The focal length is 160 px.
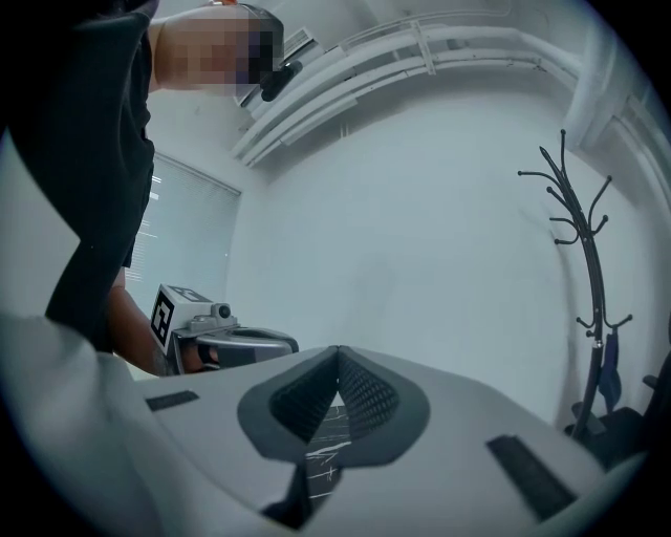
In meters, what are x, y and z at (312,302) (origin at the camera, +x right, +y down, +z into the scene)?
(-0.161, 0.226, 1.021)

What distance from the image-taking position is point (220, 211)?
1299 mm

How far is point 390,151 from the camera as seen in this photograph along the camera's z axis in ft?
2.962

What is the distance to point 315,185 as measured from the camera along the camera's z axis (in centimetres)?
124.9

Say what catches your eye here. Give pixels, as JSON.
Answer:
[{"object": "coat stand", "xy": [592, 284]}]

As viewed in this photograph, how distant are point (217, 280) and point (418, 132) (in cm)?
197.9

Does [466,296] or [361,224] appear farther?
[361,224]

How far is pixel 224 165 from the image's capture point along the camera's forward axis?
4.268ft

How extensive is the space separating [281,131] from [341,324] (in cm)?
174.1

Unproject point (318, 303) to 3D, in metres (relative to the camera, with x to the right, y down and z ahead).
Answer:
(-0.124, 0.228, 0.999)

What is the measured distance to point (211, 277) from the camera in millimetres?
1196

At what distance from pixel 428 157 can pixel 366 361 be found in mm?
1105

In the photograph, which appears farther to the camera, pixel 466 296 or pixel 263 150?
pixel 263 150

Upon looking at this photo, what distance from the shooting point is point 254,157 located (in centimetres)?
144.1

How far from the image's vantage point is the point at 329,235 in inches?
41.68

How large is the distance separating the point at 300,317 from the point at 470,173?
4.403 feet

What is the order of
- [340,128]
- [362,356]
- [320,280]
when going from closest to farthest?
[362,356] → [320,280] → [340,128]

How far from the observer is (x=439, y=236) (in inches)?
27.06
